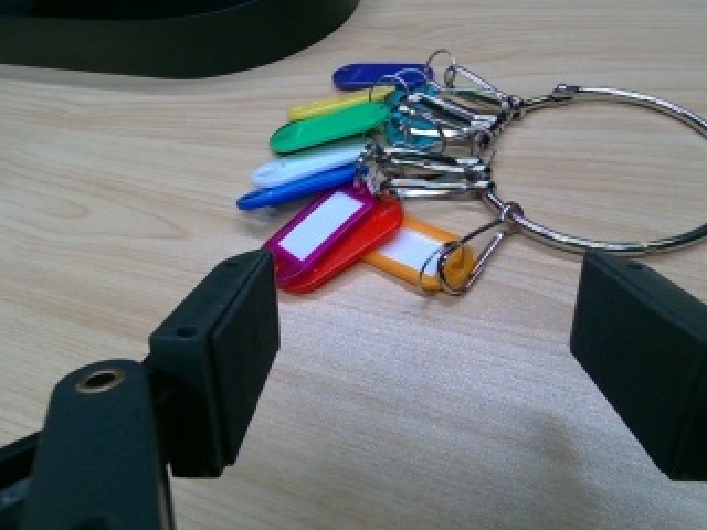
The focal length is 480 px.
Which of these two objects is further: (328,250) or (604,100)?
(604,100)

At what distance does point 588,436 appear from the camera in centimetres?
10.8

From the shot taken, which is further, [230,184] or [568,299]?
[230,184]

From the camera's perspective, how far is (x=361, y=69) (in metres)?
0.218

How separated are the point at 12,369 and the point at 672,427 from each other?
17.3 cm

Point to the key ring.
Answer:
(626, 166)

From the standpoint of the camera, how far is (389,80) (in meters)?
0.203

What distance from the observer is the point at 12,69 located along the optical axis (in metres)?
0.288

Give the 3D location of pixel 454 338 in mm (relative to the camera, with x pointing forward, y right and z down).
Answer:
(130, 28, 20)

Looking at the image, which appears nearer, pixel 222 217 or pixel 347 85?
pixel 222 217

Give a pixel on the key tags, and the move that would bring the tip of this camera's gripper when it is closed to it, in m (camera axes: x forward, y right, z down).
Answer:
[345, 173], offset (0.056, -0.019, -0.040)

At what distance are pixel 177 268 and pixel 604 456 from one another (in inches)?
5.41

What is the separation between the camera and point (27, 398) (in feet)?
0.471

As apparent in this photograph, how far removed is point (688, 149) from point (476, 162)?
0.076 m

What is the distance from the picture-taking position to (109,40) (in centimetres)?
24.7

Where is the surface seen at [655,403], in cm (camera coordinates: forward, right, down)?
(7.3, 4.8, 2.2)

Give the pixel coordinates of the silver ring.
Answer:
(681, 142)

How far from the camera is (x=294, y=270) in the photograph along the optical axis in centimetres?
14.7

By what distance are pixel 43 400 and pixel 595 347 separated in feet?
0.483

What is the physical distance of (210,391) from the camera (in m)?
0.071
